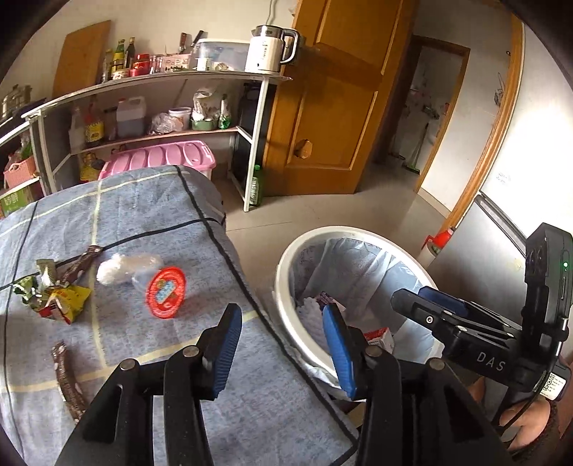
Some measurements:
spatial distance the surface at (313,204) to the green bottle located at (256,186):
16.9 inches
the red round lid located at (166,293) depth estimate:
6.4 inches
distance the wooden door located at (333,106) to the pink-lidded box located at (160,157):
37.5 inches
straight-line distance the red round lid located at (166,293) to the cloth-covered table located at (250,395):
4.3 inches
